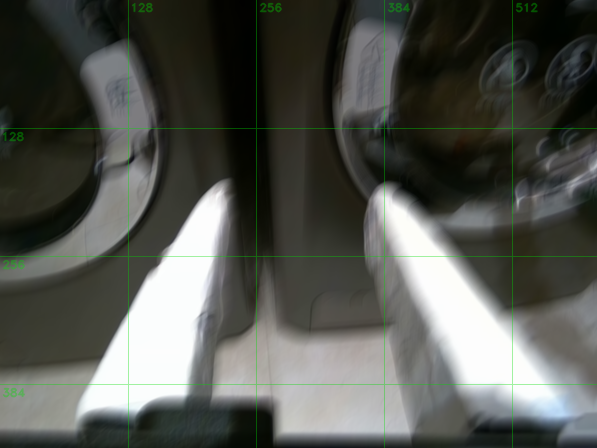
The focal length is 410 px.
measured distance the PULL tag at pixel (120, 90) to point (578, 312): 0.976 m
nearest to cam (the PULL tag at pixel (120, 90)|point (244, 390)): the PULL tag at pixel (120, 90)
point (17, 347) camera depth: 0.703 m
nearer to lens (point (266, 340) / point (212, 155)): point (212, 155)
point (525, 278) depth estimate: 0.794 m
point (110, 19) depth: 0.359 m
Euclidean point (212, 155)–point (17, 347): 0.562 m
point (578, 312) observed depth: 0.896 m
